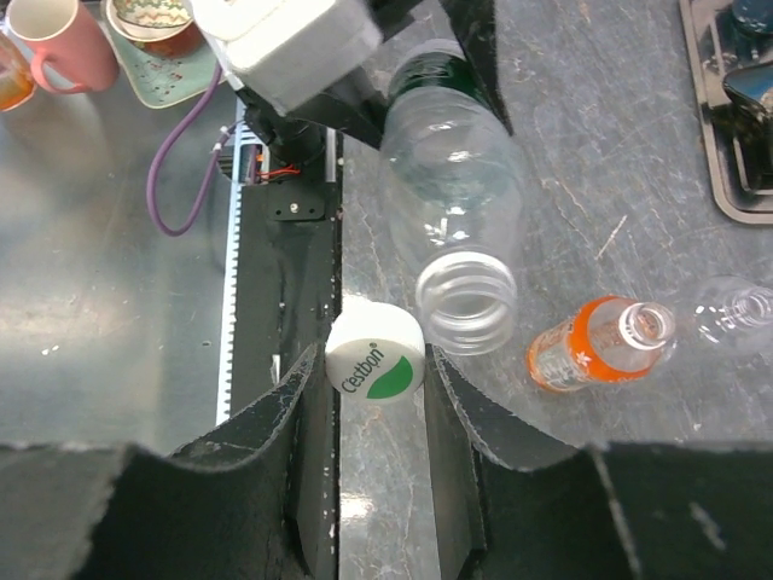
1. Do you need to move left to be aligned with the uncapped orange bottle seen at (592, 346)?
Nope.
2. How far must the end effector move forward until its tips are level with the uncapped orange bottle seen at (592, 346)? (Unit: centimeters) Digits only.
10.5
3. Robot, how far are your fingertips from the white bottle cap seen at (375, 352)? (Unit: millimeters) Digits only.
16
